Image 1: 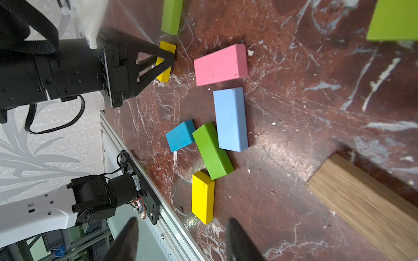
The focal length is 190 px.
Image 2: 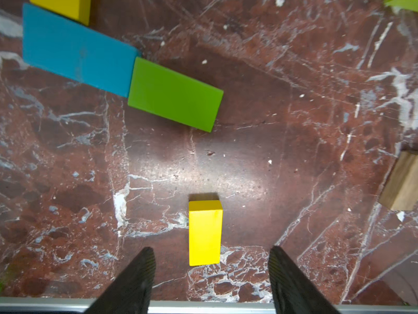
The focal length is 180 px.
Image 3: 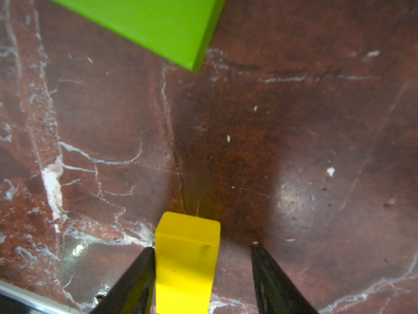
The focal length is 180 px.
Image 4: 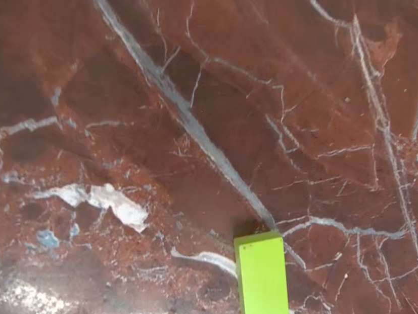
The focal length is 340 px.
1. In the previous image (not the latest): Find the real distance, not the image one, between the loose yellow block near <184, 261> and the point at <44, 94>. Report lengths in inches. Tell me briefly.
About 3.8 in, straight-line.
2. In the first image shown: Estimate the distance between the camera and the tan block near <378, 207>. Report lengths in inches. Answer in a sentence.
The tan block near <378, 207> sits about 5.3 in away.
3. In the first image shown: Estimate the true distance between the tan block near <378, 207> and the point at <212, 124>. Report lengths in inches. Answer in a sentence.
That's roughly 5.9 in.
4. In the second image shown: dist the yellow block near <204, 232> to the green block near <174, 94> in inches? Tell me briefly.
Around 4.5 in.
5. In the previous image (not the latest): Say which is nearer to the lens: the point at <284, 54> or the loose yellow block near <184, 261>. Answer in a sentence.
The point at <284, 54> is closest.
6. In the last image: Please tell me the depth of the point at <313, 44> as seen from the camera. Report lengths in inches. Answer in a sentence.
Its depth is about 7.4 in.
